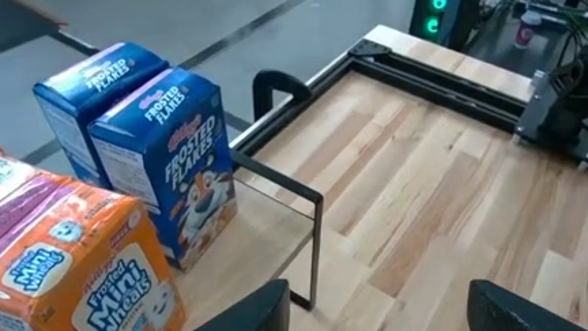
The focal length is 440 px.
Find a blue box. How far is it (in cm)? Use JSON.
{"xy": [76, 93], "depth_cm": 25.9}
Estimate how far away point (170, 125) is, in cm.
25.2
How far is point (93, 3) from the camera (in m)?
2.656
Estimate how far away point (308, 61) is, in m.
2.420
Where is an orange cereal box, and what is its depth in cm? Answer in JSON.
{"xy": [67, 286], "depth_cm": 18.8}
